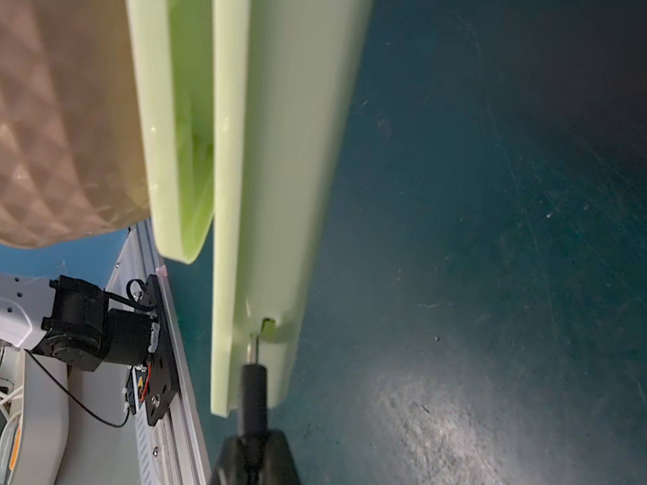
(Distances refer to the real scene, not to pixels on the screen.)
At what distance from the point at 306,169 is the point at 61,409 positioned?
0.898 metres

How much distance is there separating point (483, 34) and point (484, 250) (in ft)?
0.409

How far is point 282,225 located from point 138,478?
1.854 ft

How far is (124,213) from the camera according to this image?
89mm

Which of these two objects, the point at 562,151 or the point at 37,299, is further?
the point at 37,299

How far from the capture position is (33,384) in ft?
2.498

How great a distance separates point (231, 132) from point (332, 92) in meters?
0.015

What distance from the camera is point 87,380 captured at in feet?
2.570

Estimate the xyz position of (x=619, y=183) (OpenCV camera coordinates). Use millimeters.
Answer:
(125, -25, 220)

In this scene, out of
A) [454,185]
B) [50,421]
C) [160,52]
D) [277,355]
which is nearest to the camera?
[160,52]

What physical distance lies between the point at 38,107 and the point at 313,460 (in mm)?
300

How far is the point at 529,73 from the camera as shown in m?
0.262

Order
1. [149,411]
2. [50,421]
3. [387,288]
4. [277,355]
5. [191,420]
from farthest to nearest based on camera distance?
[50,421] > [149,411] > [191,420] > [387,288] > [277,355]

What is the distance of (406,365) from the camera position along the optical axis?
0.920 feet

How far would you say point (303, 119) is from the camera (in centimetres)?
6.6

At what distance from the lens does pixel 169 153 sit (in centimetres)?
6.9

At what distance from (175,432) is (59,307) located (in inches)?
7.82

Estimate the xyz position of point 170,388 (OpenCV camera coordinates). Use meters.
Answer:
(-0.176, 0.155, 0.497)

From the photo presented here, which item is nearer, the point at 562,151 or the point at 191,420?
the point at 562,151

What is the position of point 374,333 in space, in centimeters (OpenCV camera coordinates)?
(3.0, 5.3, 30.3)

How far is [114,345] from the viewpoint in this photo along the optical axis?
535 mm

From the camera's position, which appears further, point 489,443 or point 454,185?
point 454,185

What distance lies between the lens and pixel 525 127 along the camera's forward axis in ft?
0.843
